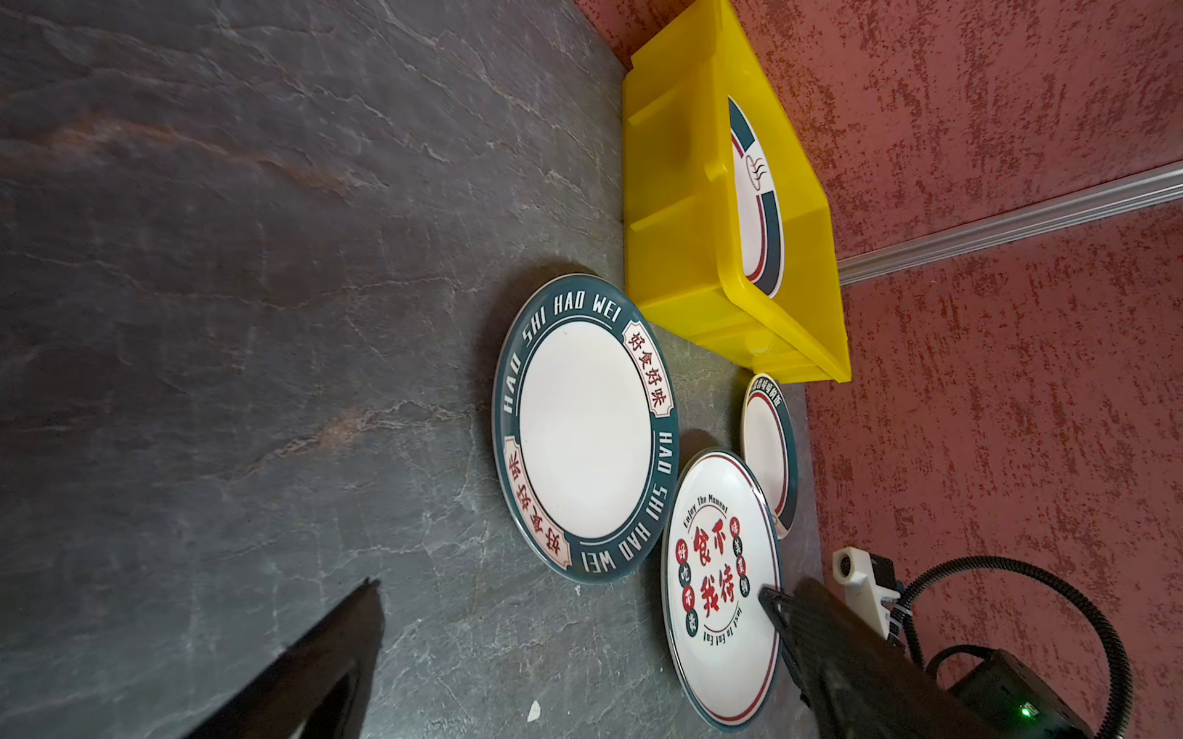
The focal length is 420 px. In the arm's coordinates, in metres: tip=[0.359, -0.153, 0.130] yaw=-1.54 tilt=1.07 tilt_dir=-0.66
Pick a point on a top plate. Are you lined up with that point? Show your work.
Top plate: pixel (585, 414)
Spot straight below the gripper: (363, 553)
Gap right in the picture ≈ 0.129 m
Gap up in the picture ≈ 0.070 m
Picture right, in the arm's axes = (cos(yaw), sin(yaw)) = (cos(-1.54), sin(-1.54)) = (0.031, -1.000)
Picture up, in the arm's axes = (-sin(yaw), cos(yaw)) = (1.000, 0.031)
Move = gap right * picture right + gap up * picture up = 0.129 * (0.031, -1.000) + 0.070 * (1.000, 0.031) = (0.074, -0.127) m
Target = tip + move = (0.359, -0.153) + (0.074, -0.127) = (0.433, -0.280) m
Length of the move = sqrt(0.074^2 + (-0.127)^2) = 0.147 m
Lined up (within 0.02 m)? 0.147 >= 0.02, so no
